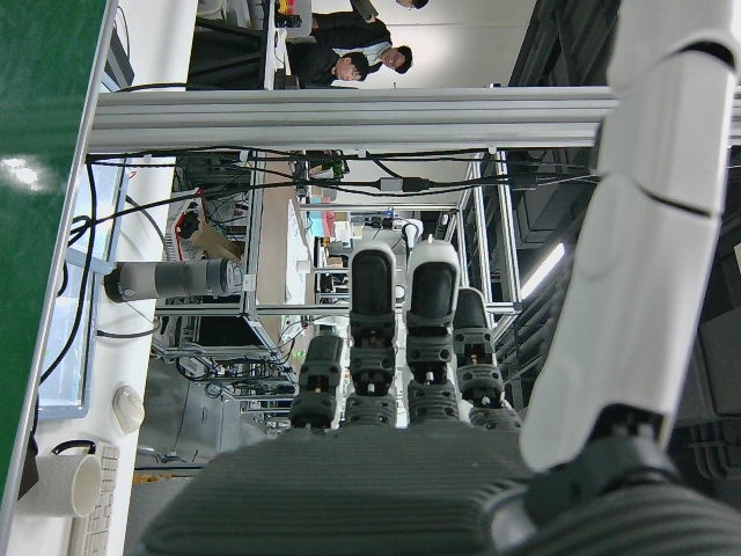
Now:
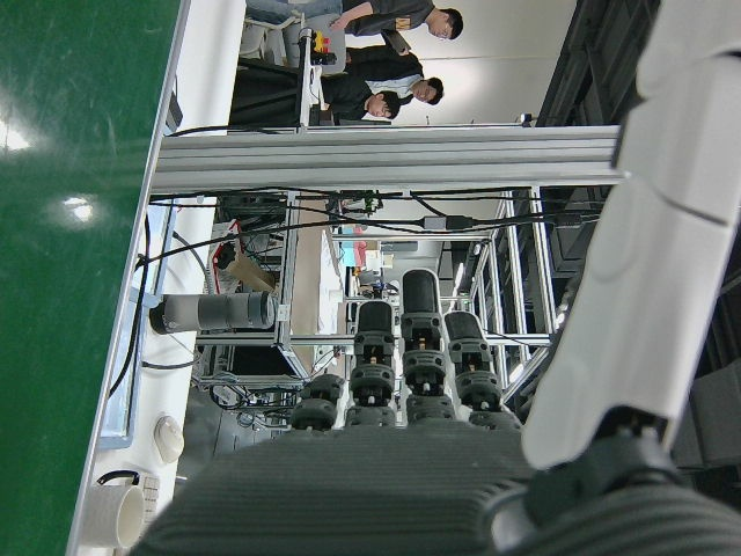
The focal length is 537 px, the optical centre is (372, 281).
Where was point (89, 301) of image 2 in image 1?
[18, 261]
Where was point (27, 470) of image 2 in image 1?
out of view
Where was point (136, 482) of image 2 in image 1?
[92, 451]
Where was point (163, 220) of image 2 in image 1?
[115, 183]
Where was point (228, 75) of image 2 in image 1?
[185, 32]
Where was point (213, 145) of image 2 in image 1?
[160, 103]
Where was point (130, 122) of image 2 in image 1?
[61, 73]
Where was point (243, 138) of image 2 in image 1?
[192, 96]
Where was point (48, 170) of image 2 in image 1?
out of view
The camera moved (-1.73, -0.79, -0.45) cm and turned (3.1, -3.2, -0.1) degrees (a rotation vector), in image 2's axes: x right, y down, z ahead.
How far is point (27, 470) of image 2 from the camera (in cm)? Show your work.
In image 1: out of view, so can't triangulate
Depth ~ 28.8 cm
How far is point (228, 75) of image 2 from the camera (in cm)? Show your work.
In image 1: (185, 32)
Lens distortion: small
With the camera's turn undone = (185, 32) rotated by (-3.1, 3.2, 0.1) degrees = (222, 70)
Shift in x = 222 - 228 = -6 px, too small to triangulate
Depth ~ 151.5 cm
